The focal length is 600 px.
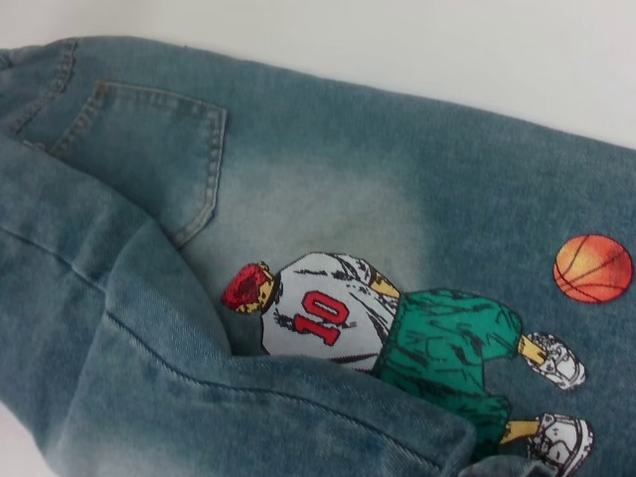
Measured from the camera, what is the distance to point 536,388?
22.1 centimetres

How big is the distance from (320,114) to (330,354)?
12.7 centimetres

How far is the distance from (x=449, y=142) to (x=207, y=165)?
13.7 cm

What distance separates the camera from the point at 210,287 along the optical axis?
30.6cm

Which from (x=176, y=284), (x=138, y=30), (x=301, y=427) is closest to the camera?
(x=301, y=427)

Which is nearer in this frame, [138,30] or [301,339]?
[301,339]

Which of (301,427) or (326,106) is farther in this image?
(326,106)

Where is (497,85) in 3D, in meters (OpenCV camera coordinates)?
(0.079, -0.071, 0.277)

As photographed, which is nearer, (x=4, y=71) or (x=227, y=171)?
(x=227, y=171)

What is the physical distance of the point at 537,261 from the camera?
0.238 m

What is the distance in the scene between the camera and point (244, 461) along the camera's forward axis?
0.235 metres

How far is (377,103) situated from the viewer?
302mm

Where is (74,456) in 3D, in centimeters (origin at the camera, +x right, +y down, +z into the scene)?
(-11.4, 9.9, 27.7)

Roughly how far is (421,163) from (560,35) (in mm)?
84

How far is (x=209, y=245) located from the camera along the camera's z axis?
317mm

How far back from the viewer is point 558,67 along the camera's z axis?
0.876 feet

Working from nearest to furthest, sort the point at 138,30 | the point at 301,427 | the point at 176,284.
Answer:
the point at 301,427 < the point at 176,284 < the point at 138,30

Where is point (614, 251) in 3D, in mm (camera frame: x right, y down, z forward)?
(108, 4, 226)

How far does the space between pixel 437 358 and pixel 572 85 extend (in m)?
0.130

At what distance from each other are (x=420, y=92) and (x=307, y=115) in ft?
0.201

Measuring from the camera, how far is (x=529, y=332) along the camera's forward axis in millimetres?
230

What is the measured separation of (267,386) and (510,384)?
9.4 centimetres

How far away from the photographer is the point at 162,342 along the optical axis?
27.4cm
